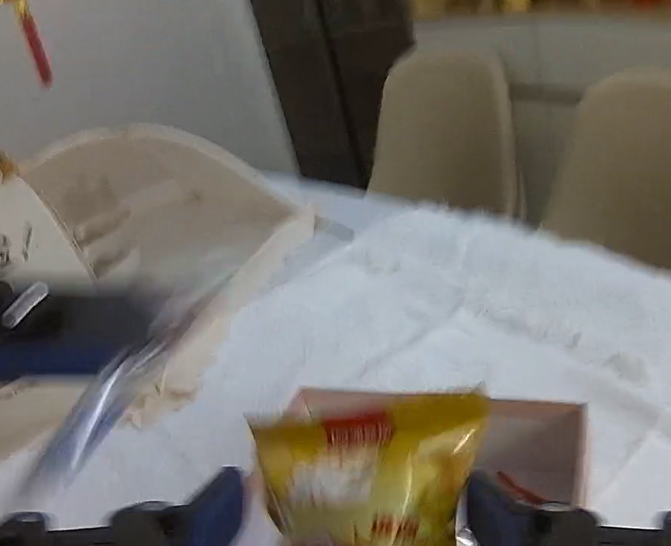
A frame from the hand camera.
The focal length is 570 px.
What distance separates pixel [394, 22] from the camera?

Its depth is about 160.2 centimetres.

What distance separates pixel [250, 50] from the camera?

Its depth is about 214.3 centimetres.

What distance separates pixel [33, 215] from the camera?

Its depth is about 56.5 centimetres.

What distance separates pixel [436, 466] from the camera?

Its depth is about 12.1 centimetres.

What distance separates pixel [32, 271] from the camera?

Its depth is about 54.4 centimetres.

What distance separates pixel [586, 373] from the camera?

Its depth is about 41.8 centimetres.

